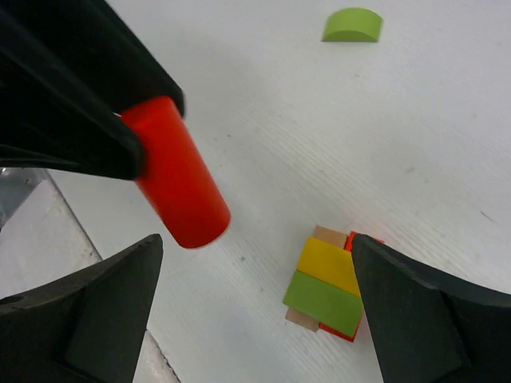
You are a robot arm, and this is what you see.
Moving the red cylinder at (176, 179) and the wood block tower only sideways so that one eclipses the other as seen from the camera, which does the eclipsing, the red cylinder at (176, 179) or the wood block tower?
The red cylinder.

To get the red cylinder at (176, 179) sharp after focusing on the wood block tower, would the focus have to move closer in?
Yes.

